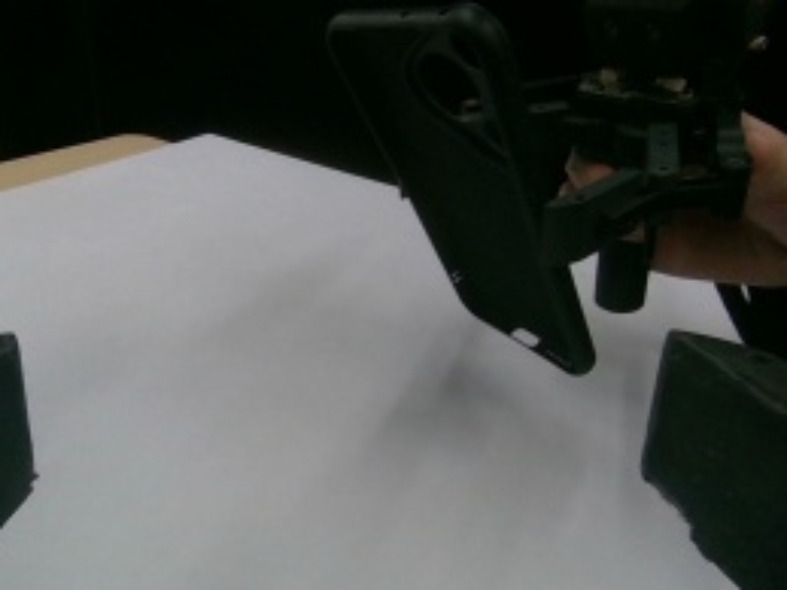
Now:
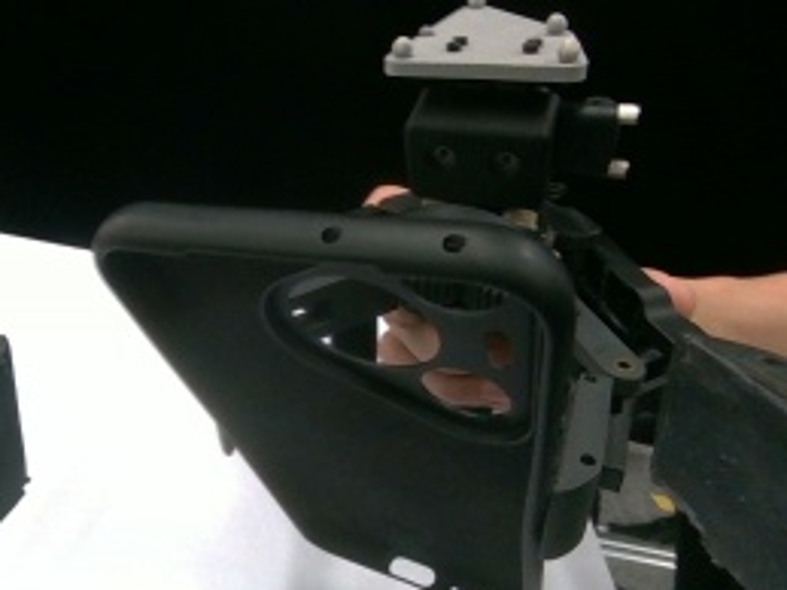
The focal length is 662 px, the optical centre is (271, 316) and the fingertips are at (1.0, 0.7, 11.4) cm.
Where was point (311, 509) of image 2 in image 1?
[471, 281]
